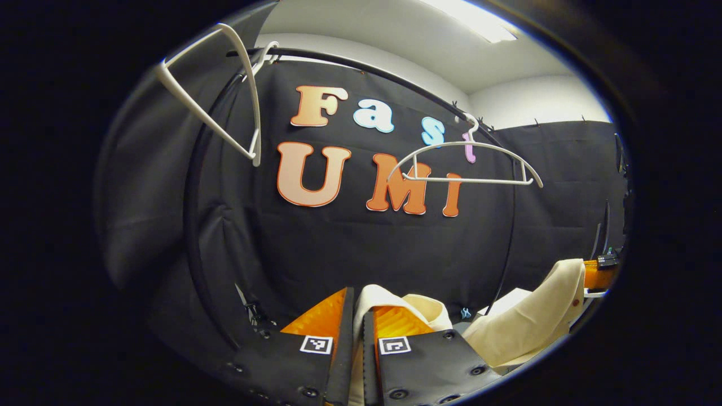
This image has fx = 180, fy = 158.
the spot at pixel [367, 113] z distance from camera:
85 centimetres
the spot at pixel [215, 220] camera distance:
58 centimetres
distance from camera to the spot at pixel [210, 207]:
55 centimetres
